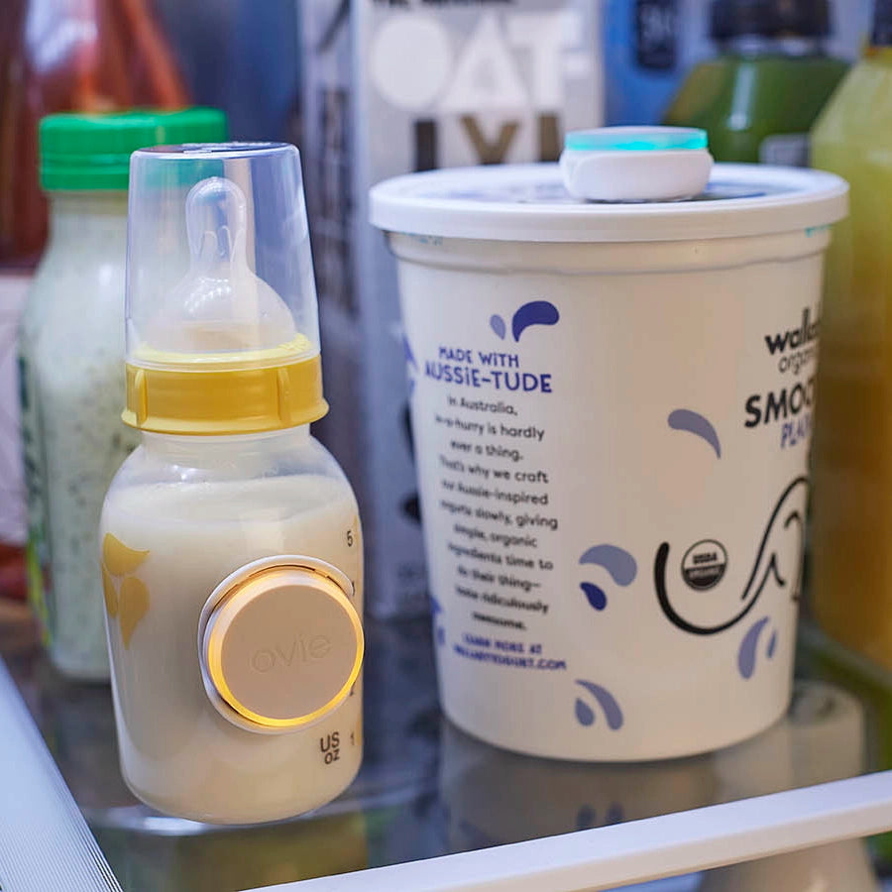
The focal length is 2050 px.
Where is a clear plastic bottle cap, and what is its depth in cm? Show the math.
Position in the image: (221, 291)
Endpoints: (213, 145), (227, 432)
Span in the image = sqrt((227 - 213)**2 + (432 - 145)**2) = 287 px
Real span ~ 6.9 cm
Distance from the camera = focal length * real span / span in the image = 2050 * 6.9 / 287 = 49.3 cm
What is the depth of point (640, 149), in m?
0.547
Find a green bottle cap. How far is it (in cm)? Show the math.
Position in the image: (115, 144)
Endpoints: (42, 160), (224, 118)
Span in the image = sqrt((224 - 42)**2 + (160 - 118)**2) = 187 px
Real span ~ 5.1 cm
Distance from the camera = focal length * real span / span in the image = 2050 * 5.1 / 187 = 55.9 cm
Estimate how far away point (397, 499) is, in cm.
64.5
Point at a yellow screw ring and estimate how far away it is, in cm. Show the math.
Position in the image: (225, 398)
Endpoints: (128, 402), (320, 394)
Span in the image = sqrt((320 - 128)**2 + (402 - 394)**2) = 192 px
Real span ~ 4.5 cm
Distance from the camera = focal length * real span / span in the image = 2050 * 4.5 / 192 = 48.0 cm
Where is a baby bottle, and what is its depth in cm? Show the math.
Position in the image: (228, 501)
Endpoints: (213, 149), (238, 823)
Span in the image = sqrt((238 - 213)**2 + (823 - 149)**2) = 674 px
Real span ~ 16.0 cm
Distance from the camera = focal length * real span / span in the image = 2050 * 16.0 / 674 = 48.7 cm
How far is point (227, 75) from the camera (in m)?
0.708
